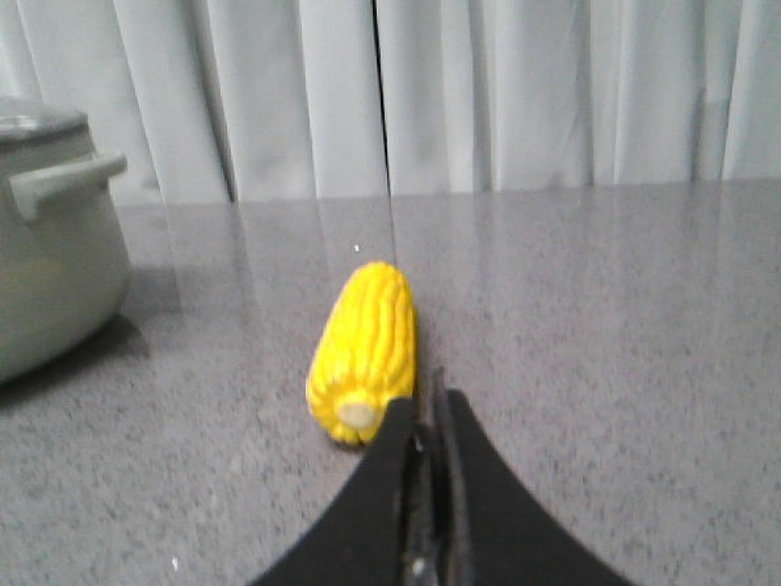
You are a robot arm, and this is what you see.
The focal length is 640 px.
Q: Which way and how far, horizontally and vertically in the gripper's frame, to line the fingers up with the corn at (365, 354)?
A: 2.8 cm to the left / 7.4 cm down.
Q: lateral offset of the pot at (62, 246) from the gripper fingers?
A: 21.2 cm to the left.
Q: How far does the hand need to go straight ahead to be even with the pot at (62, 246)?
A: 26.2 cm.
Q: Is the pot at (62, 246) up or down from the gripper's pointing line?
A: Down.
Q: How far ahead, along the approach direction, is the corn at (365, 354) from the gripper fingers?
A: 17.2 cm.
